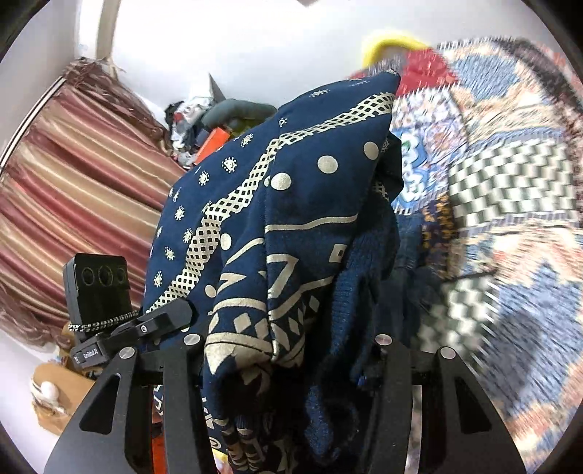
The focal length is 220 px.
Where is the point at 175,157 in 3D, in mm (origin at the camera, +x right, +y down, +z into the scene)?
(-853, -650, 1508)

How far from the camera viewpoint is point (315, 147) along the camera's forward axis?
0.328 feet

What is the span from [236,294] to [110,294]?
0.167m

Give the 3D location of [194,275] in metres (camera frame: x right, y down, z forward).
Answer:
(-0.064, 0.024, 0.149)

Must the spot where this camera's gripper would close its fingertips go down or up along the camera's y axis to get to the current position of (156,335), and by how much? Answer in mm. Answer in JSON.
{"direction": "down", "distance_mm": 31}

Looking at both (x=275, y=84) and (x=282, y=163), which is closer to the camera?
(x=282, y=163)

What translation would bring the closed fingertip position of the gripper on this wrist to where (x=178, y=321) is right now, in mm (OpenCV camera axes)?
(-72, 17, 2)

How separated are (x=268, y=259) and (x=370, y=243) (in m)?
0.048

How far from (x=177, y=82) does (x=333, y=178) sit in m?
1.841

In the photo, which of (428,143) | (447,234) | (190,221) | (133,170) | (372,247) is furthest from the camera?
(133,170)

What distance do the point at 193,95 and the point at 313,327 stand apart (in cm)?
164.8

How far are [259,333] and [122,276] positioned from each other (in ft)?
0.628

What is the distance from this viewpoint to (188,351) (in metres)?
0.078

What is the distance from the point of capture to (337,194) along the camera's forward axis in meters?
0.098

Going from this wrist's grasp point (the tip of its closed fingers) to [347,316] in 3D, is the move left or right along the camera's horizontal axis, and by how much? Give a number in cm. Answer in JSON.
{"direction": "right", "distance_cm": 2.5}

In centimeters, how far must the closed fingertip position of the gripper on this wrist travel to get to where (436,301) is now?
17.1

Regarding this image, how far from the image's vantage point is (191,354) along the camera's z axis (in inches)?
3.10

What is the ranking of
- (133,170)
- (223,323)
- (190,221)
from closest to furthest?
(223,323) < (190,221) < (133,170)

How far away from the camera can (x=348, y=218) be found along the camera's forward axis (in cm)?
9.9

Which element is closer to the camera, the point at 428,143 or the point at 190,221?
the point at 190,221

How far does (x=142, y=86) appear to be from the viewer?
1.303 meters

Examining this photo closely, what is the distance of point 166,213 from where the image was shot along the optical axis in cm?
16.7

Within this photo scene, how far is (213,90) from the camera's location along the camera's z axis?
1.225 meters

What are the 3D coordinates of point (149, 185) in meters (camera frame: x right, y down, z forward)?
(-0.981, -0.407, 1.384)

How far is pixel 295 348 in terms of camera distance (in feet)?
0.272

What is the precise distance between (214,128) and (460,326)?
1396 mm

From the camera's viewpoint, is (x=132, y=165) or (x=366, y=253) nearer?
(x=366, y=253)
